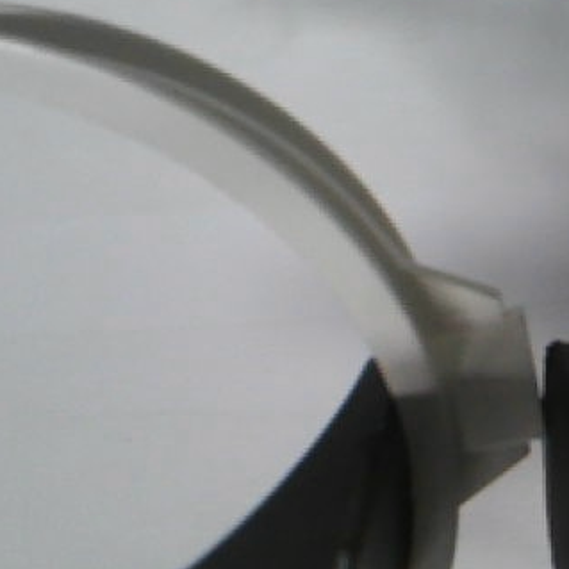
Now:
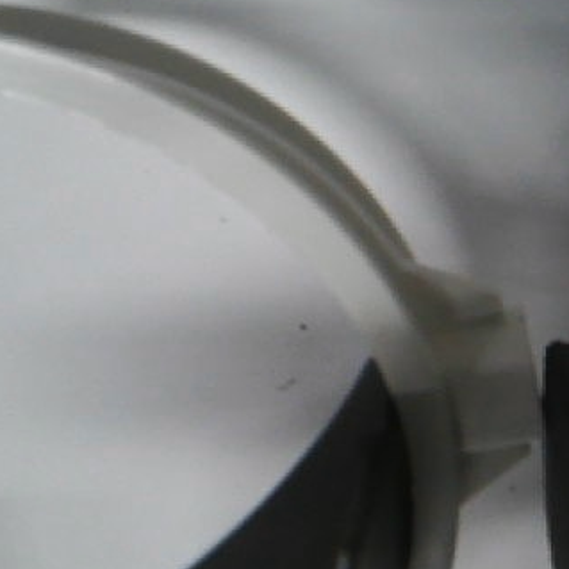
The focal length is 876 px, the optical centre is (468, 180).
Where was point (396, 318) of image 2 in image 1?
moved
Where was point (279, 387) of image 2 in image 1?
out of view
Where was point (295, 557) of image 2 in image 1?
on the gripper
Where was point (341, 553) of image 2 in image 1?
on the gripper
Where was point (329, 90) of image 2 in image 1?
out of view
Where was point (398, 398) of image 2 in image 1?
on the gripper
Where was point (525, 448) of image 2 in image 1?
on the gripper
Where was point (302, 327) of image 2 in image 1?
out of view
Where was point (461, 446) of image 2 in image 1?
on the gripper
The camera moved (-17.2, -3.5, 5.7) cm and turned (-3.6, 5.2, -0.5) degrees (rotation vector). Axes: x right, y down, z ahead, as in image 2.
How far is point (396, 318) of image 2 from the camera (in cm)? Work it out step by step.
In image 1: it moved, so can't triangulate
Estimated depth ≈ 9.3 cm
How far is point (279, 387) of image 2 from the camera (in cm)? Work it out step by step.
In image 1: out of view, so can't triangulate
Estimated depth ≈ 15.0 cm
